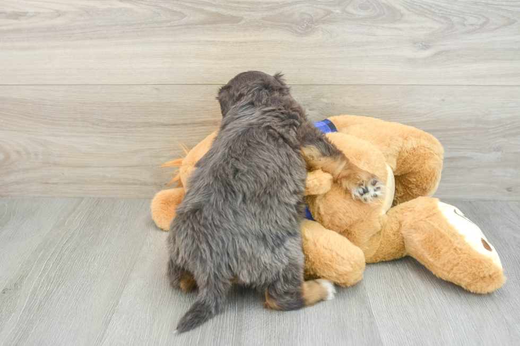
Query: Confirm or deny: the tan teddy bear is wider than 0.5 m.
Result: no
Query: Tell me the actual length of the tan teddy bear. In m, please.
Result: About 0.460 m.
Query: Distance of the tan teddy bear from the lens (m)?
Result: 0.691 m.
